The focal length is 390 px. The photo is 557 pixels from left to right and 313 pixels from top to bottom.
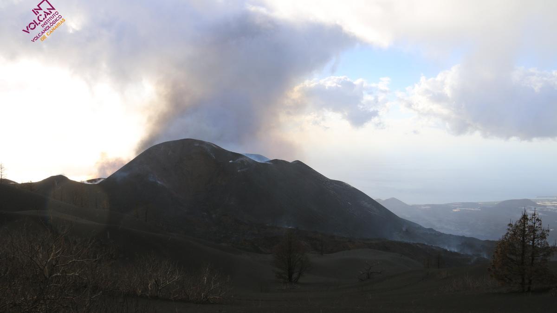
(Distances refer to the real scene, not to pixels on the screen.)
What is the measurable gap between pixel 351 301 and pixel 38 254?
56.6 feet

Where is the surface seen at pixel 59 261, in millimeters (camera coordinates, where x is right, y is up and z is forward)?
(-6909, -3312, 12383)

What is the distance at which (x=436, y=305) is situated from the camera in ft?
62.2

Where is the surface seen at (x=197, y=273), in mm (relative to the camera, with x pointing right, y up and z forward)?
(-8444, -12313, 41125)

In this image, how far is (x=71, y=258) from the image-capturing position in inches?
645

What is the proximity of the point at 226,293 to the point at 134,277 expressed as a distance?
7.19m

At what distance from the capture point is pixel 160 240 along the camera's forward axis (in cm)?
4738

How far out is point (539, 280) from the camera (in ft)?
67.8

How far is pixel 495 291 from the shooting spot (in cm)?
2198

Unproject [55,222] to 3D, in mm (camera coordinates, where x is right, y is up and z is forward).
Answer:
(-24878, -7352, 43750)

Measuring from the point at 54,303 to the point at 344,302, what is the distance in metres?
16.9

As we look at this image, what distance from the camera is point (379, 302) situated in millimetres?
22188

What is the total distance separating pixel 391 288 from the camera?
33.3 m

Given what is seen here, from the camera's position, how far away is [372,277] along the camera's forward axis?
47.6 m

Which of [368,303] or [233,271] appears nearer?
[368,303]

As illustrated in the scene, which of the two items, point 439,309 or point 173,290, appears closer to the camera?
point 439,309

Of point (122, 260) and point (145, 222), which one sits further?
point (145, 222)

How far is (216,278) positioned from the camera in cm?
3691

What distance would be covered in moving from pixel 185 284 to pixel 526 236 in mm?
20148

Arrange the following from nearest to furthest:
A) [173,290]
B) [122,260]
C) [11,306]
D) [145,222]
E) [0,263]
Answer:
[11,306] < [0,263] < [173,290] < [122,260] < [145,222]

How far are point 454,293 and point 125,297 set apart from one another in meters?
18.2

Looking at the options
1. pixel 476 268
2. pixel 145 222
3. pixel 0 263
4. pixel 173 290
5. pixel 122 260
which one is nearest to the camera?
pixel 0 263

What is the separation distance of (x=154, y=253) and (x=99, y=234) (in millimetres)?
6571
